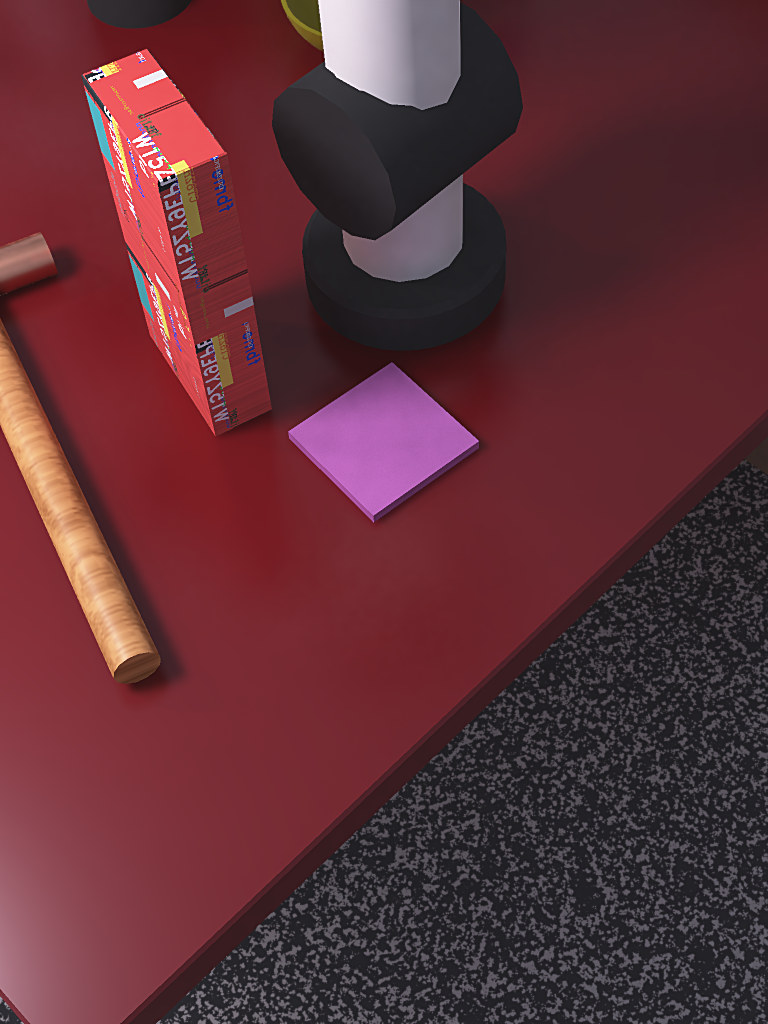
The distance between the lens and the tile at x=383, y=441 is 83.4 centimetres.
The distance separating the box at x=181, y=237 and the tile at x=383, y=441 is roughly 17.3 centimetres.
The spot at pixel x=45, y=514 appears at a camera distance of 80.0 centimetres.
